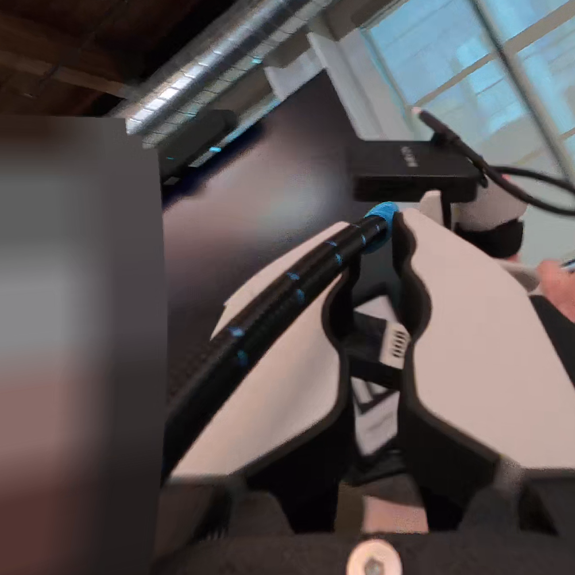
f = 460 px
The z-distance from the camera to the surface at (x=535, y=143) is 251 centimeters.
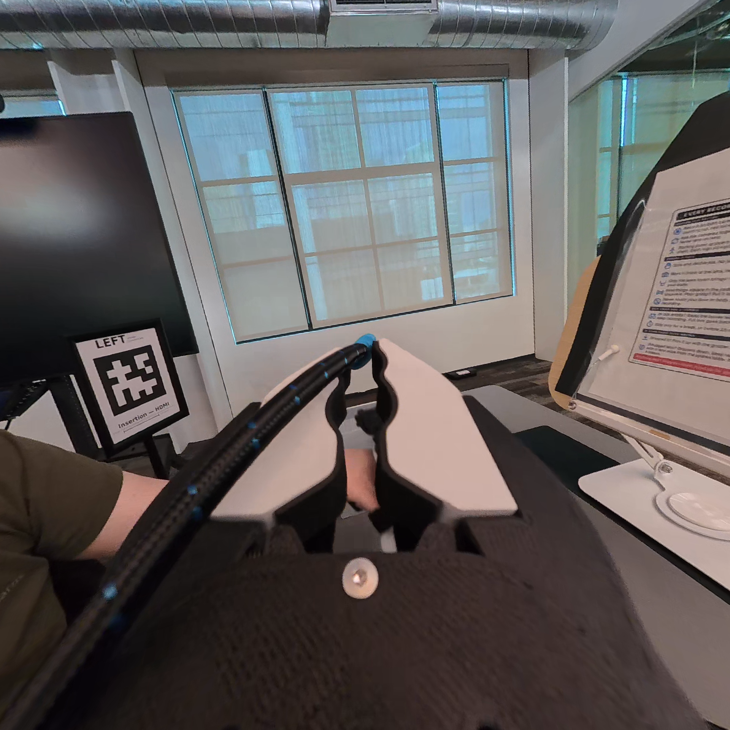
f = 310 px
The z-distance from the camera to the surface at (x=181, y=163) is 249 centimeters.
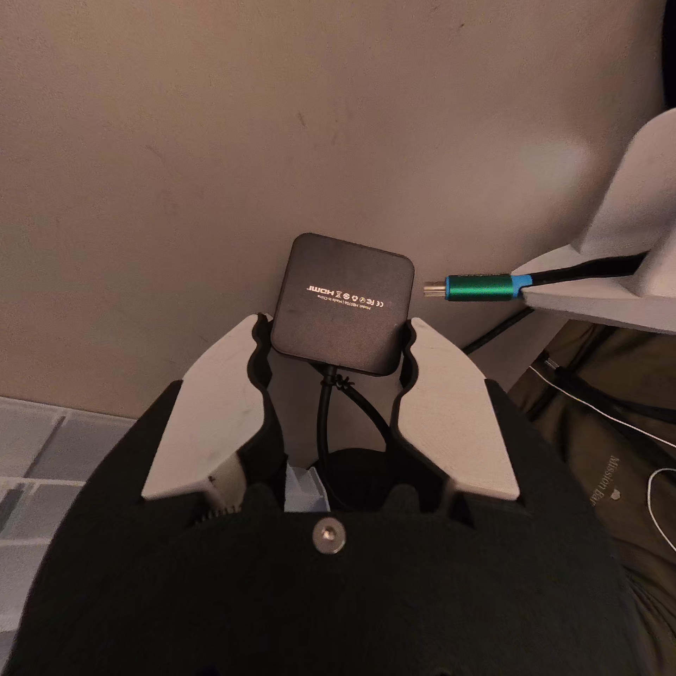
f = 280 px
The z-distance from the camera to the surface at (x=547, y=469) is 6 centimeters.
